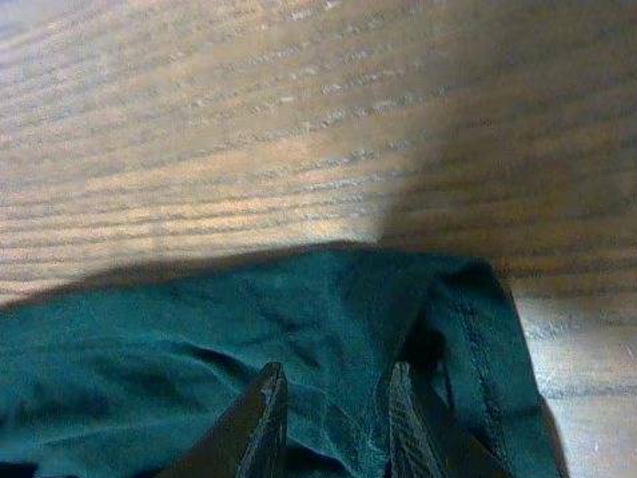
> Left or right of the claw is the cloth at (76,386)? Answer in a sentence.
To reach the cloth at (76,386), the hand has to go left.
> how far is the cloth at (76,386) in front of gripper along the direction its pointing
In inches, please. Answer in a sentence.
Counting only the direction the gripper points, the cloth at (76,386) is ahead of the jaw tips by 2.5in.
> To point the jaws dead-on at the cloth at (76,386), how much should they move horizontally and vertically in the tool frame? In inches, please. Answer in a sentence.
To line the gripper up with the cloth at (76,386) in its own frame, it should move 4.3in left and 2.3in down.
